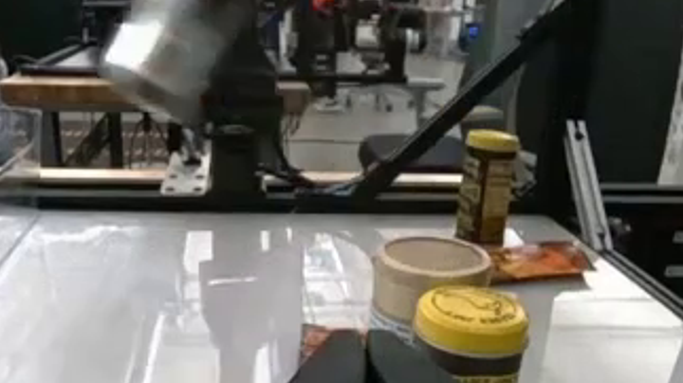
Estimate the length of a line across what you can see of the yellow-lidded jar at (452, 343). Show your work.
Physical size: about 4.4 cm
Edge pixels: (415, 336), (521, 357)
Size in the image = sqrt((521 - 415)^2 + (357 - 336)^2) = 108 px
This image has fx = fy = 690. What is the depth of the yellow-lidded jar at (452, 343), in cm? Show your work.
Distance = focal length * physical size / size in the image = 690 * 4.4 / 108 = 28.1 cm
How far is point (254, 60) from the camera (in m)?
0.684
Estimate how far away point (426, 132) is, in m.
0.749
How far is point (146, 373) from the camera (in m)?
0.440
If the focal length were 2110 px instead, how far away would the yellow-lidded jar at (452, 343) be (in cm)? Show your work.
Distance = focal length * physical size / size in the image = 2110 * 4.4 / 108 = 86.0 cm
